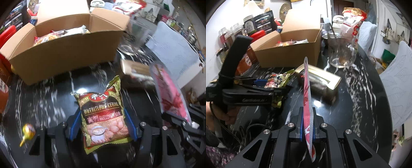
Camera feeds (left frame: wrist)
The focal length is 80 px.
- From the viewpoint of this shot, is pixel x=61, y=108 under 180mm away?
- Yes.
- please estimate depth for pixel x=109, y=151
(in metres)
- 0.09m.
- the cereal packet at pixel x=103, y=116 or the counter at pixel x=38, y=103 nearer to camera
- The cereal packet.
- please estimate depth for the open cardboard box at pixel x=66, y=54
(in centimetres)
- 12cm.
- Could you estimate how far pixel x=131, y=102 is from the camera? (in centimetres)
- 14cm.
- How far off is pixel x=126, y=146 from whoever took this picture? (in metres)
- 0.10m.
